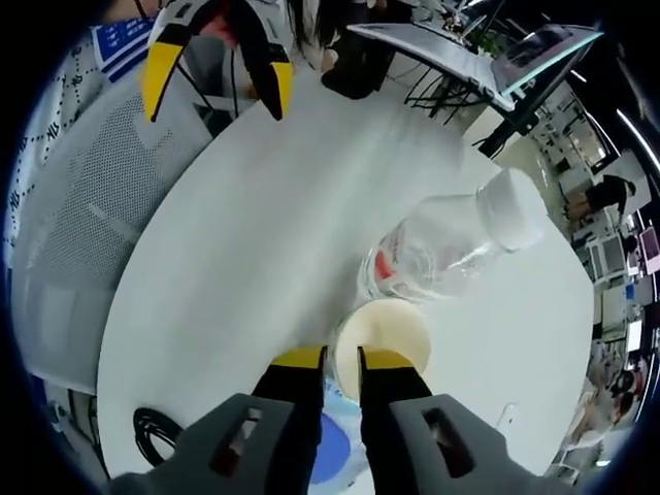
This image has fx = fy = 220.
Camera distance of the point at column 339, row 242 (mm)? Tell me briefly.
Answer:
Its depth is about 228 millimeters.
nearer the camera? the point at column 475, row 93 or the point at column 393, row 303
Tell me briefly.
Answer:
The point at column 393, row 303, by the look of it.
Is the point at column 252, row 278 more remote from the camera than the point at column 270, row 184? (Y/N)
Answer:
N
In the actual world, the point at column 393, row 303 is how far from the point at column 339, row 242 (mm)? Tell me briefly.
Answer:
Around 108 millimeters.
Length of the straight line joining the point at column 475, row 93 and the point at column 371, row 132 (mm)? Tell me briefly.
Answer:
They're about 171 millimeters apart.
What is the true 3D distance from the point at column 252, row 278 to the point at column 391, row 155 (mm)? Tell me briefly.
Answer:
Straight line: 245 millimeters.
Would you say the point at column 371, row 132 sits under 130 millimeters away from the camera? (Y/N)
Answer:
N
Check: the point at column 391, row 155 nearer than 400 millimeters to camera? (Y/N)
Answer:
Y
